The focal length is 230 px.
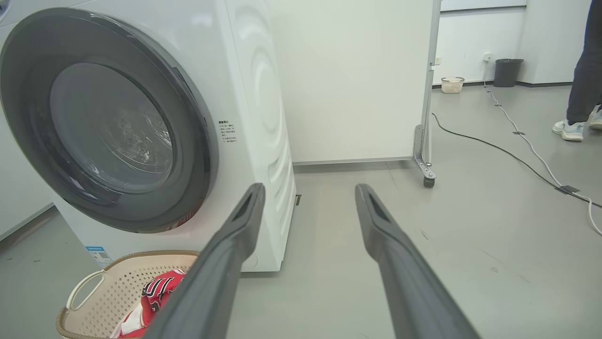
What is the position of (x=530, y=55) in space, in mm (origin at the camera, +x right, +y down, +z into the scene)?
(2029, -1177, 1877)

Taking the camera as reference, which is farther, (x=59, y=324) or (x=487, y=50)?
(x=487, y=50)

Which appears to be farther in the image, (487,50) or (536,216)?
(487,50)

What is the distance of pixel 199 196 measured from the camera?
17.83 inches

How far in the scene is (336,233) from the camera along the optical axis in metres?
0.711

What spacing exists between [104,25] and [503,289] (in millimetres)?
859

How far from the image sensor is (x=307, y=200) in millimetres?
913

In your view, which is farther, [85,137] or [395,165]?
[395,165]

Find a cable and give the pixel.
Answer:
(515,156)

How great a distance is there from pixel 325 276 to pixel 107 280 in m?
0.530

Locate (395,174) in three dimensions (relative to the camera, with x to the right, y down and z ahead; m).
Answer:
(0.394, -0.062, 0.942)

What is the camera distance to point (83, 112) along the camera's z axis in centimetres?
46.3

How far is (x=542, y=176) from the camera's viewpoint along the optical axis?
0.705 m

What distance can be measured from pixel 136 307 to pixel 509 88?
9.136 ft

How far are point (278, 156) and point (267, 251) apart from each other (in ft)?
0.876

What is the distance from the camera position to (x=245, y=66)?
434 mm

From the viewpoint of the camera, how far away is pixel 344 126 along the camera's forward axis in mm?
905

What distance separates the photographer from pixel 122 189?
1.723 feet
